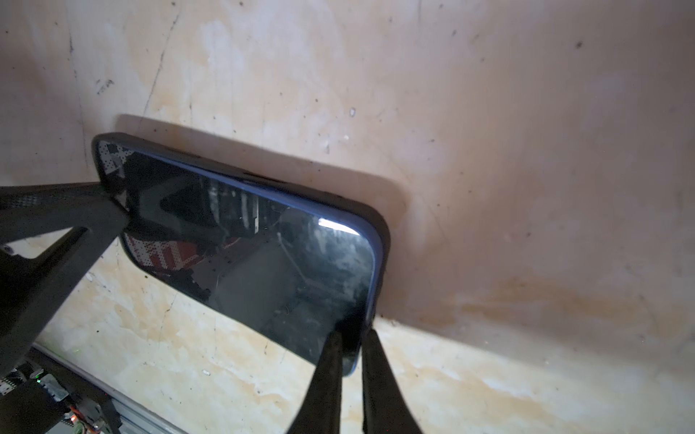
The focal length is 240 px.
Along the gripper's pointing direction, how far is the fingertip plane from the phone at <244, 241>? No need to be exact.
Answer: About 0.02 m
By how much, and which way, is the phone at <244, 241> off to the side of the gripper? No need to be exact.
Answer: 0.04 m left
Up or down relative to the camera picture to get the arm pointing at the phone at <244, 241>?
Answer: Up
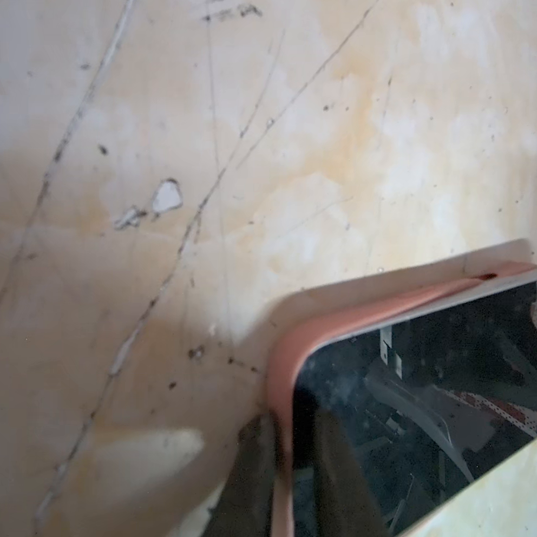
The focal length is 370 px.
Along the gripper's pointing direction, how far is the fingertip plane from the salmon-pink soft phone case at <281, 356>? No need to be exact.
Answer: About 0.01 m
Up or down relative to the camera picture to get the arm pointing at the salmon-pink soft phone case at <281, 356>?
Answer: Up
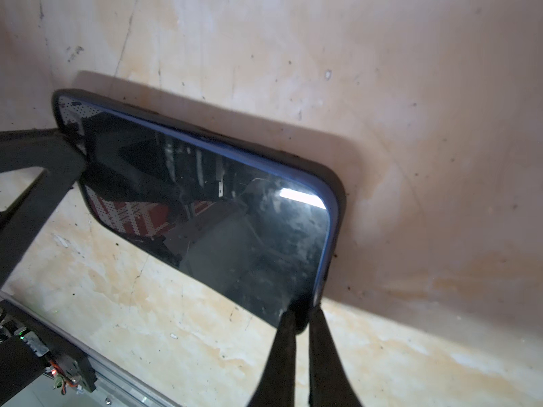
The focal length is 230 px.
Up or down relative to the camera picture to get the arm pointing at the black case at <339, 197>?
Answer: Up
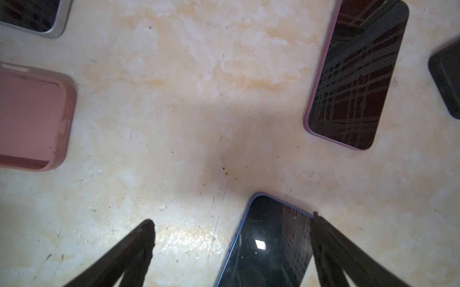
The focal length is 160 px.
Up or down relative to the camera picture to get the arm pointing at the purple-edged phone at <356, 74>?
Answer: Up
